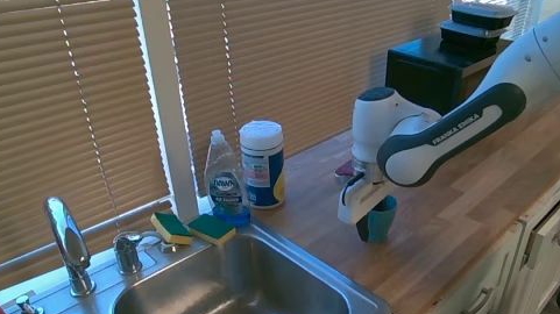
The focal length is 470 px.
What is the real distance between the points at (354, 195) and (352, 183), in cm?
2.5
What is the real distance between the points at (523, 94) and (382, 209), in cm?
42.7
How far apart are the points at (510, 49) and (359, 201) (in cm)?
38.4
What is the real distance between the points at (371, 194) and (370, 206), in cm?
2.8
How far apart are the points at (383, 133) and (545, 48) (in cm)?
30.0
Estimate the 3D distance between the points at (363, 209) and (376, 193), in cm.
4.8
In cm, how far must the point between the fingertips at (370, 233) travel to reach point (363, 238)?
3.4
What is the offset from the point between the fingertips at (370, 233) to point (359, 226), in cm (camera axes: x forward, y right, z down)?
-4.6, -3.2, -2.1
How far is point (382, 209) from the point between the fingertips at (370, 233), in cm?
6.4
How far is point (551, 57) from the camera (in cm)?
66.7
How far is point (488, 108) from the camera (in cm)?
70.6
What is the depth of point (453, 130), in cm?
73.5
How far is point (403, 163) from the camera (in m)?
0.781
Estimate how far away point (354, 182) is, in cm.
92.0
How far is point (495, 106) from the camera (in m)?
0.701
